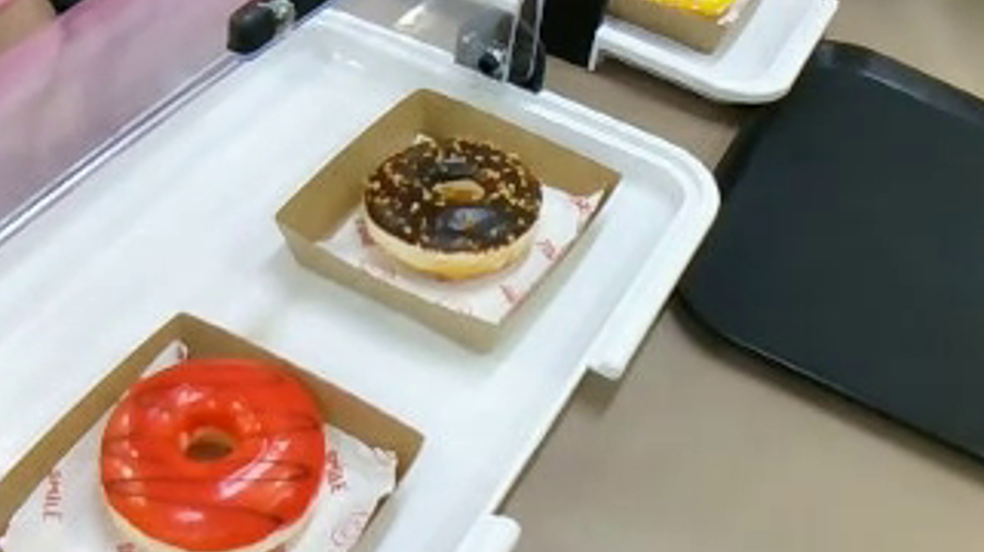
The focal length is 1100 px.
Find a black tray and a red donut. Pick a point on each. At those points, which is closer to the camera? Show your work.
Black tray: at (915, 246), depth: about 63.4 cm
Red donut: at (213, 446), depth: about 43.1 cm
Depths: 43.1 < 63.4
Answer: red donut
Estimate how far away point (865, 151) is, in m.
0.692
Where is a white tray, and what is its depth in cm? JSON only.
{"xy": [194, 197], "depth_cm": 57.6}
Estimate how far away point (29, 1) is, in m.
0.620
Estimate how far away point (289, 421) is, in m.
0.435
